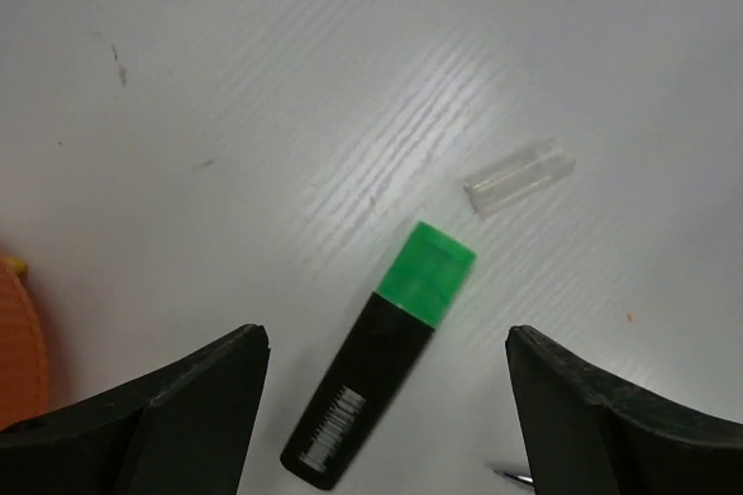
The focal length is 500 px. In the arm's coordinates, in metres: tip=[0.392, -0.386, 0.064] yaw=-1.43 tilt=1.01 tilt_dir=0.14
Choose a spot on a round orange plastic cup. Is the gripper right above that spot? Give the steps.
Round orange plastic cup: at (23, 384)
Where the gripper would land: (388, 335)
Offset right in the picture ≈ -0.120 m
Offset up in the picture ≈ -0.015 m
Picture right, in the arm's axes = (cos(yaw), sin(yaw)) = (cos(-1.43), sin(-1.43)) = (0.140, -0.990)
Picture up, in the arm's axes = (-sin(yaw), cos(yaw)) = (0.990, 0.140)
Move = offset right × picture right + offset up × picture up = -0.120 × (0.140, -0.990) + (-0.015) × (0.990, 0.140) = (-0.032, 0.117) m
Target = tip + move = (0.392, -0.386) + (-0.032, 0.117) = (0.360, -0.269) m
Length of the move = √((-0.032)² + 0.117²) = 0.121 m
Lined up (within 0.02 m)? 0.121 ≥ 0.02, so no
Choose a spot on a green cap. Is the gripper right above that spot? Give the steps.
Green cap: at (422, 282)
Where the gripper would land: (388, 335)
Offset right in the picture ≈ 0.013 m
Offset up in the picture ≈ 0.018 m
Picture right, in the arm's axes = (cos(yaw), sin(yaw)) = (cos(-1.43), sin(-1.43)) = (0.140, -0.990)
Picture up, in the arm's axes = (-sin(yaw), cos(yaw)) = (0.990, 0.140)
Move = offset right × picture right + offset up × picture up = 0.013 × (0.140, -0.990) + 0.018 × (0.990, 0.140) = (0.020, -0.010) m
Target = tip + move = (0.392, -0.386) + (0.020, -0.010) = (0.412, -0.396) m
Length of the move = √(0.020² + (-0.010)²) = 0.022 m
Lined up (within 0.02 m)? 0.022 ≥ 0.02, so no
